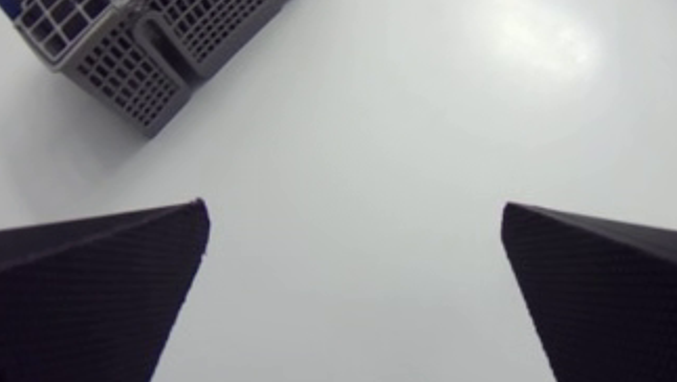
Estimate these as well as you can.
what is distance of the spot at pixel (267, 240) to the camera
30.8 cm
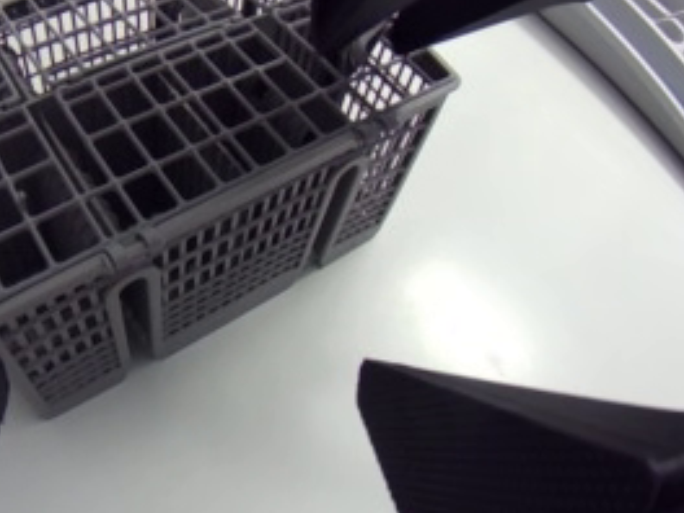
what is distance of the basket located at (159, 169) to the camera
17.9 cm
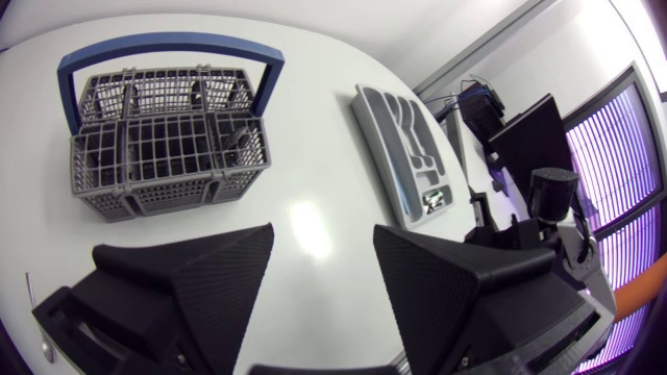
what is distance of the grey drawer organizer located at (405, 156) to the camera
54.2 cm
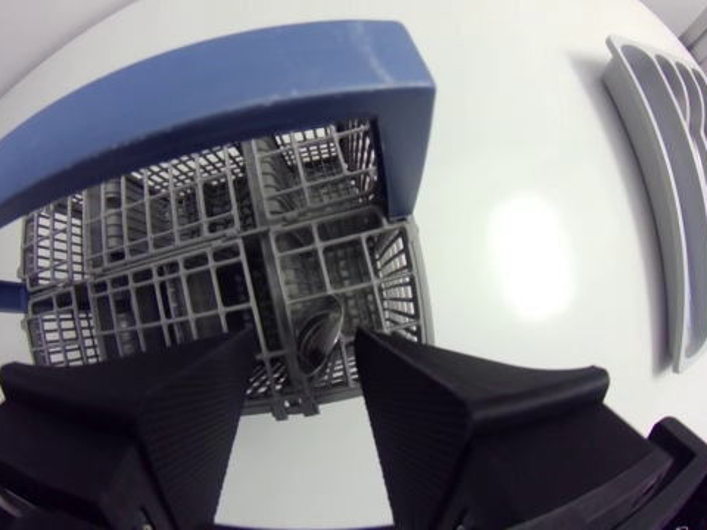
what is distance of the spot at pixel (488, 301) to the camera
24.6 cm
